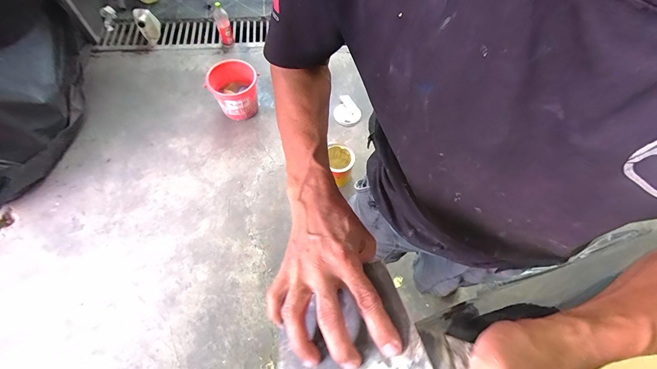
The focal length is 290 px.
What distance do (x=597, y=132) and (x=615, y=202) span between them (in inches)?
3.03

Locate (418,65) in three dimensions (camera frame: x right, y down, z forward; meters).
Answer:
(0.072, -0.096, 0.237)

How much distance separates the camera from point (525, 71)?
0.622 ft

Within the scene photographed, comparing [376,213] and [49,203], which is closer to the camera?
[376,213]

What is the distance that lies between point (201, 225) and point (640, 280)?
1.37m

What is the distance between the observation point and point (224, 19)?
6.037 feet

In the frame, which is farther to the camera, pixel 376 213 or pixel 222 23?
pixel 222 23

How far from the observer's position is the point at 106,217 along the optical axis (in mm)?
1323

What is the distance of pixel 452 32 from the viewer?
20.2 centimetres

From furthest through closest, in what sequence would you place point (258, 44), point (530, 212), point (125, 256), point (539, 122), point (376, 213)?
point (258, 44)
point (125, 256)
point (376, 213)
point (530, 212)
point (539, 122)

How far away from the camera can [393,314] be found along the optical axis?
0.26 m

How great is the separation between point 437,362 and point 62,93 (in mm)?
1975

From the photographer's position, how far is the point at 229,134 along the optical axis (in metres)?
1.53

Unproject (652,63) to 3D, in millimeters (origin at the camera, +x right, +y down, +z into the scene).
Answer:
(164, -61, 149)

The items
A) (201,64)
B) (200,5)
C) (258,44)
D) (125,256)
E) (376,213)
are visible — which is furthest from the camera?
(200,5)

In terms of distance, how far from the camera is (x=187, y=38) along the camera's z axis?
2.00 meters

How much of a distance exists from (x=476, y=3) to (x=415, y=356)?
0.866 ft

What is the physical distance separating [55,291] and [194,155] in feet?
2.58

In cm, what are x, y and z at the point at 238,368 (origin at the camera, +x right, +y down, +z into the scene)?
(-32.7, 67.1, 107.4)

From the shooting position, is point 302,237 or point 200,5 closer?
point 302,237

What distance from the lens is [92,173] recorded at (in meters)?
1.39

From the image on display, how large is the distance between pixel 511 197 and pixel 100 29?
244.3cm

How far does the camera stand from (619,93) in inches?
6.52
